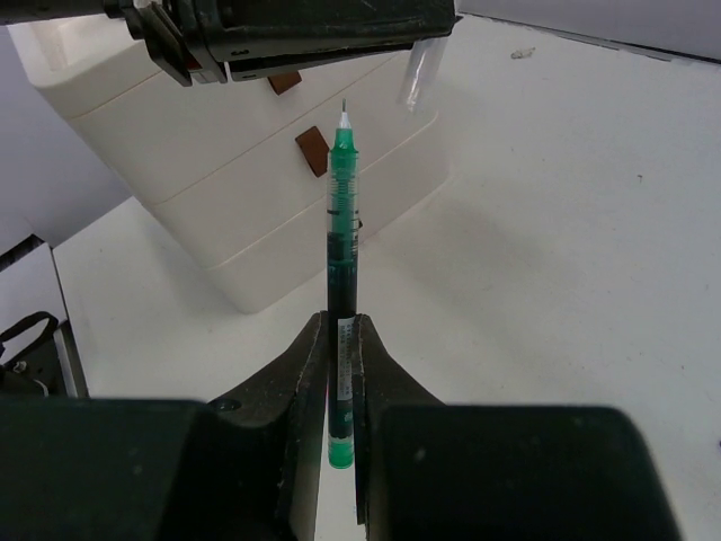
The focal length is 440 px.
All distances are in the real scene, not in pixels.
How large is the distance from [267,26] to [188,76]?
1.59 inches

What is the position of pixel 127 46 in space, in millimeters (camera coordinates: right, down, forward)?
(-137, -136, 257)

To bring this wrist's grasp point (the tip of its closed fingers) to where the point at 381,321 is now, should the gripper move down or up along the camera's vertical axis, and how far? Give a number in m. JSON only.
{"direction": "down", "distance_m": 0.023}

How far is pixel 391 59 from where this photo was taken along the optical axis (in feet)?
1.166

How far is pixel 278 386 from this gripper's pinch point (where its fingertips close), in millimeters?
64

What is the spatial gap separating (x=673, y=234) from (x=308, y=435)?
38.1 centimetres

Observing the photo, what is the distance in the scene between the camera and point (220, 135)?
0.315 meters

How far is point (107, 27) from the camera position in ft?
1.060

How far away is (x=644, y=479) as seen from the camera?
0.030 metres

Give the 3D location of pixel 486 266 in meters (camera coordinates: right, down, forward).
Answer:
(0.111, -0.009, 0.392)

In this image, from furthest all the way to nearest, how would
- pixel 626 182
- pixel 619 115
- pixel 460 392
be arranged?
pixel 619 115, pixel 626 182, pixel 460 392

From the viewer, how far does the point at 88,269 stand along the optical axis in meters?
0.568

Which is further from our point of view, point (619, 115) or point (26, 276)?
point (26, 276)

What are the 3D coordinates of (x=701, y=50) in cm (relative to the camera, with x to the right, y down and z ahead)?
(38.9, -25.9, 49.9)

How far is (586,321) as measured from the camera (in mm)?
336

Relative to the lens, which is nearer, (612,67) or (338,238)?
(338,238)

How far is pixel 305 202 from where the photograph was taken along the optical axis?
386 mm

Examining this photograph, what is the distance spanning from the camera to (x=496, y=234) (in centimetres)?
41.1

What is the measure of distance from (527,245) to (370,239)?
0.153 m

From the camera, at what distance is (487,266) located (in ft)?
1.288

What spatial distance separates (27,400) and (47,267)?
689mm

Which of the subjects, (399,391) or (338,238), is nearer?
(399,391)

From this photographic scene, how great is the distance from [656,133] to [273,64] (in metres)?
0.425

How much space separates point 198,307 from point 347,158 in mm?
388

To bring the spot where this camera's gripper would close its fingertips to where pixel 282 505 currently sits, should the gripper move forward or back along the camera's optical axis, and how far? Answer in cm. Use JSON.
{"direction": "back", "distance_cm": 8.1}

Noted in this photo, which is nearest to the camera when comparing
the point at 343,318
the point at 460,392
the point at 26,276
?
the point at 343,318

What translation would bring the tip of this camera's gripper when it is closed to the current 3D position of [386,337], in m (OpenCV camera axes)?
(0.029, 0.035, 0.230)
